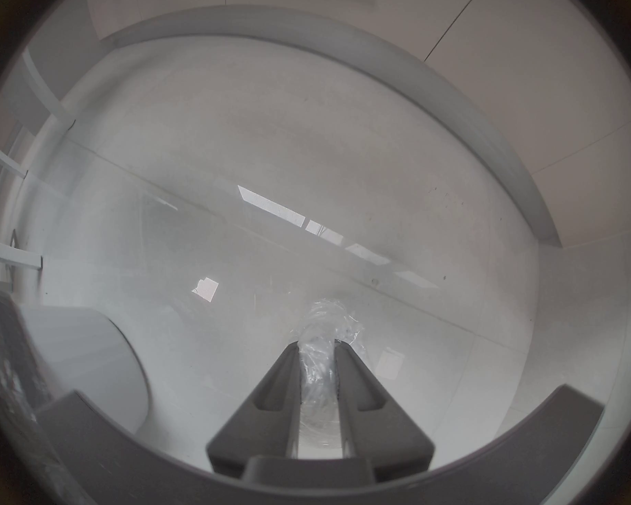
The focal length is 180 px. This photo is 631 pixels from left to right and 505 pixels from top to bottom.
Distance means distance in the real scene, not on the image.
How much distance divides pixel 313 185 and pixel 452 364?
0.376m

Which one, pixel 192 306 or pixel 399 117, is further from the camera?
pixel 399 117

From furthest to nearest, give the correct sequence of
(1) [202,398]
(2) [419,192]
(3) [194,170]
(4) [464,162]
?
(4) [464,162] > (2) [419,192] > (3) [194,170] > (1) [202,398]

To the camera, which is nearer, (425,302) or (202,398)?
(202,398)

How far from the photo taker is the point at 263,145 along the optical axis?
8.60 inches

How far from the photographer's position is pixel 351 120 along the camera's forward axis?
0.260 meters

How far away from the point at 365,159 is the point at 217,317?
29.5 centimetres

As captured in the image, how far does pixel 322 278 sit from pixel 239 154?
19.8cm

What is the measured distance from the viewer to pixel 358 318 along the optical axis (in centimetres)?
20.9

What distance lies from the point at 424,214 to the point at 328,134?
20.0cm

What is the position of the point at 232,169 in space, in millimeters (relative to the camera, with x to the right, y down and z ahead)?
(-107, -107, 204)

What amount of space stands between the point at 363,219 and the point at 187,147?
27.0cm

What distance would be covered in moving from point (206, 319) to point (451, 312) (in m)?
0.360

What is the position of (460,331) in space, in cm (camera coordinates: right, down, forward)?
(26.0, 14.2, 24.5)

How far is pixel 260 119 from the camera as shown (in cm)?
22.4

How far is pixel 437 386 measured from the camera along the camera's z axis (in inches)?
8.65

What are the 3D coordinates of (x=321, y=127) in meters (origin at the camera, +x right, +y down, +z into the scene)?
(0.010, -0.197, 0.244)

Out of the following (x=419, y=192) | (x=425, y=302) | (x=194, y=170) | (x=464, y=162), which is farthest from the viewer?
(x=464, y=162)

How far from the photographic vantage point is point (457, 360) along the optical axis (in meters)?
0.236

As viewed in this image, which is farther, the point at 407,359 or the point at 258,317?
the point at 407,359

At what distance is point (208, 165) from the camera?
0.198 m

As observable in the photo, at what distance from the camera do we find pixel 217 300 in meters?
0.179

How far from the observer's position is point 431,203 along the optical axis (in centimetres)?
26.8
